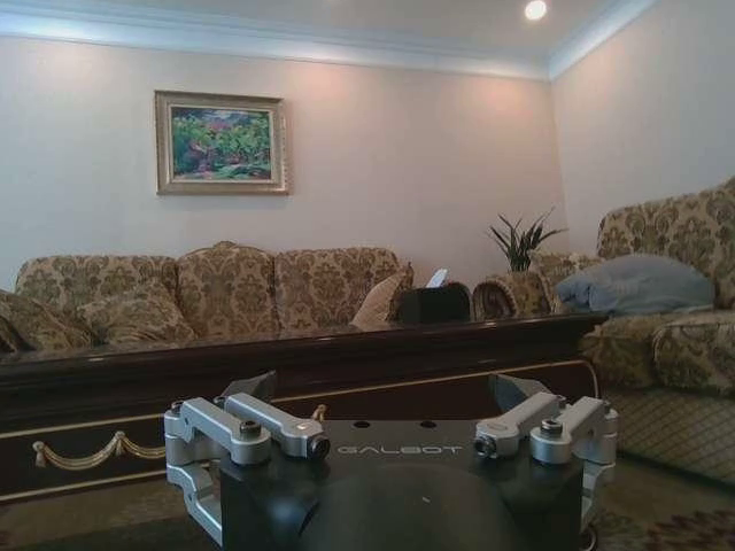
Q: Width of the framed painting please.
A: 2.6 feet
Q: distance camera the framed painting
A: 9.4 feet
